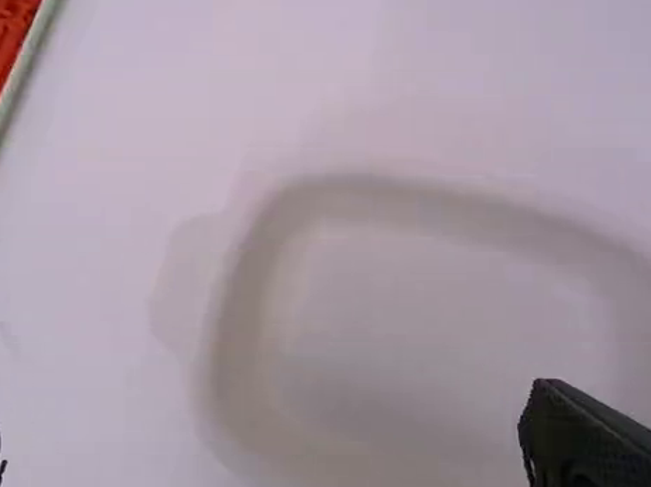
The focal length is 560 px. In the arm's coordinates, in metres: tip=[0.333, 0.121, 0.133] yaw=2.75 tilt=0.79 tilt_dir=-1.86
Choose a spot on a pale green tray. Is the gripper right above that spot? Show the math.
Pale green tray: pixel (6, 102)
Where the gripper would land: (305, 406)
Error right in the picture ≈ -0.162 m
Error up in the picture ≈ 0.164 m
Picture right, in the arm's axes = (cos(yaw), sin(yaw)) = (cos(2.75), sin(2.75)) = (-0.924, 0.382)
Picture up, in the arm's axes = (-sin(yaw), cos(yaw)) = (-0.382, -0.924)
Move = error right × picture right + error up × picture up = -0.162 × (-0.924, 0.382) + 0.164 × (-0.382, -0.924) = (0.087, -0.213) m
Target = tip + move = (0.333, 0.121) + (0.087, -0.213) = (0.420, -0.092) m
Distance to move = √(0.087² + (-0.213)²) = 0.230 m
Lined up (within 0.02 m)? 0.230 ≥ 0.02, so no
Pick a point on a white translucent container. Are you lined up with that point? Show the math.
White translucent container: pixel (427, 320)
Where the gripper would land: (305, 406)
Error right in the picture ≈ 0.058 m
Error up in the picture ≈ 0.037 m
Picture right, in the arm's axes = (cos(yaw), sin(yaw)) = (cos(2.75), sin(2.75)) = (-0.924, 0.382)
Picture up, in the arm's axes = (-sin(yaw), cos(yaw)) = (-0.382, -0.924)
Move = error right × picture right + error up × picture up = 0.058 × (-0.924, 0.382) + 0.037 × (-0.382, -0.924) = (-0.068, -0.012) m
Target = tip + move = (0.333, 0.121) + (-0.068, -0.012) = (0.265, 0.109) m
Distance to move = √((-0.068)² + (-0.012)²) = 0.069 m
Lined up (within 0.02 m)? 0.069 ≥ 0.02, so no
